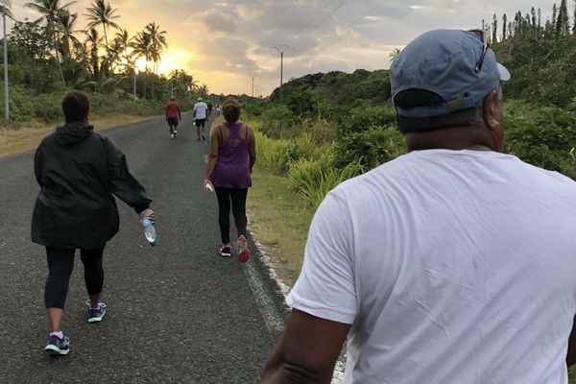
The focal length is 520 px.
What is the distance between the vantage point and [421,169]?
3.82ft

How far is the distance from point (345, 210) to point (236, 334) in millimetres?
2899

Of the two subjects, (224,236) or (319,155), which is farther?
(319,155)

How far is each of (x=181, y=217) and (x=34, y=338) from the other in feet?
13.0

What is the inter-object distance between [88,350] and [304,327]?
9.46 ft

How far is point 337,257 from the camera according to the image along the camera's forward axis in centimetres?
112

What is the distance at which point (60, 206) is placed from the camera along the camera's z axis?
3.48 meters

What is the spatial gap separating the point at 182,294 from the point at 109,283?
76 cm

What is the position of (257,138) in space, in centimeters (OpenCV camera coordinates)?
(-90, -159, 1545)

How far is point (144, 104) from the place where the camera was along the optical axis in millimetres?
58219

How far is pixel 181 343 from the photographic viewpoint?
364cm

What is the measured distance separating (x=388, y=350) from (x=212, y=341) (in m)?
2.73

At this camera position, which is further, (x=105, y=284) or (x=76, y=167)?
(x=105, y=284)

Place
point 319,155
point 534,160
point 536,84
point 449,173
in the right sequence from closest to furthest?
point 449,173, point 534,160, point 319,155, point 536,84

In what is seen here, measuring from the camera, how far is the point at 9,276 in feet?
16.2

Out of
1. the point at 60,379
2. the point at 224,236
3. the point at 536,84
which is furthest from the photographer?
the point at 536,84

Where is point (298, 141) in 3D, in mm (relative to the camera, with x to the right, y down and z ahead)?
(262, -1311, 13500)

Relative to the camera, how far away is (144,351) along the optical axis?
11.5 feet

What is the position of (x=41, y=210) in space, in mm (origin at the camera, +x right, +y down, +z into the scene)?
(-1665, 127, 3508)

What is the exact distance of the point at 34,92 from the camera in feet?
108

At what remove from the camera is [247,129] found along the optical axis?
18.3 feet

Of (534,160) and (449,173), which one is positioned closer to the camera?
(449,173)

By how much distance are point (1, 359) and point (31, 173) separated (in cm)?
903
